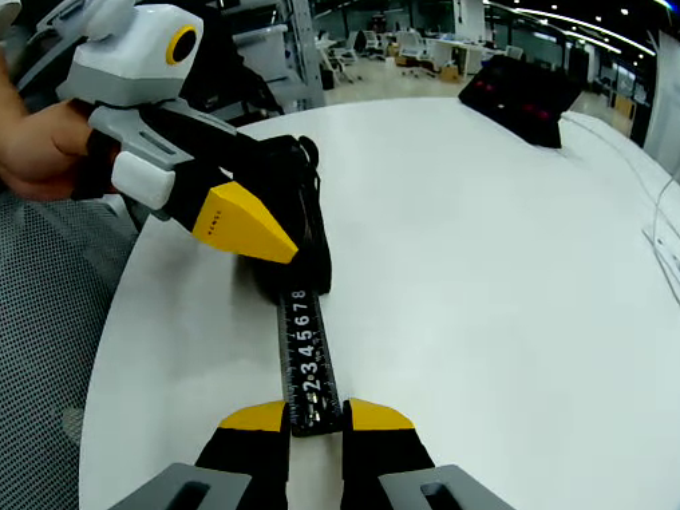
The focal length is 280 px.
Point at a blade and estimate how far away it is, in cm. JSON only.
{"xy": [301, 347], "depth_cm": 13.1}
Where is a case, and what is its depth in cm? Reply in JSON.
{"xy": [288, 220], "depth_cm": 15.3}
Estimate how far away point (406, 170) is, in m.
0.272
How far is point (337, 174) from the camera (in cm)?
28.1
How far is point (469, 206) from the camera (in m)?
0.222
